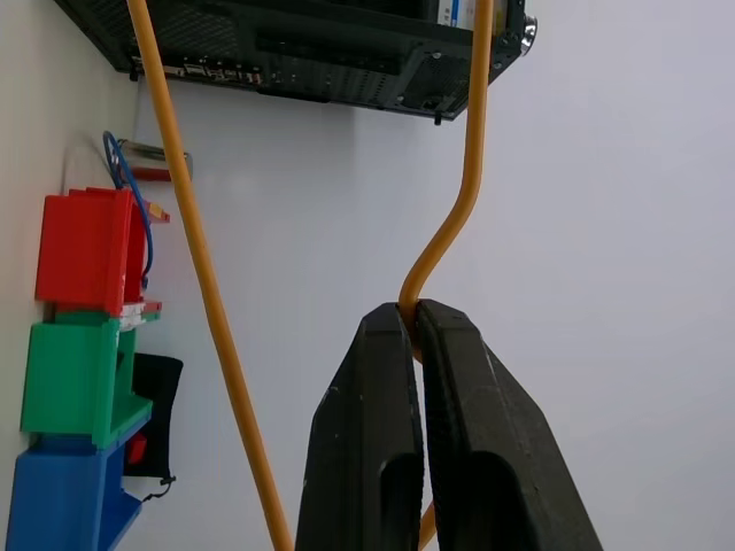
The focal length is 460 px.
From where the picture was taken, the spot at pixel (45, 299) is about 0.422 meters away.
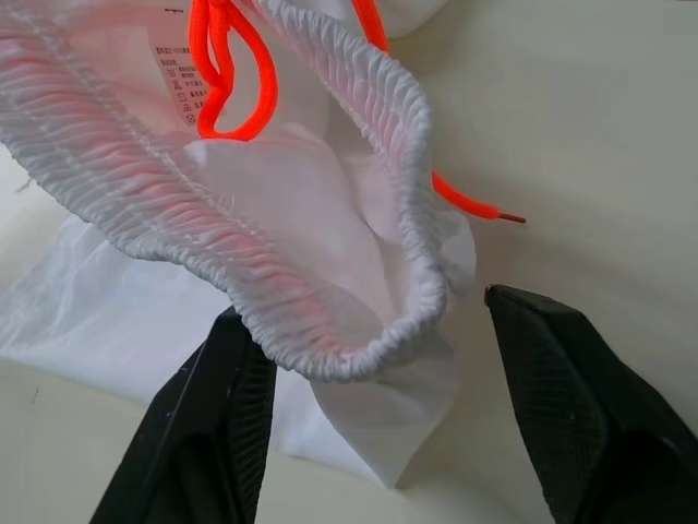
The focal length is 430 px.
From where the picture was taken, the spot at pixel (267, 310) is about 0.065 meters away.
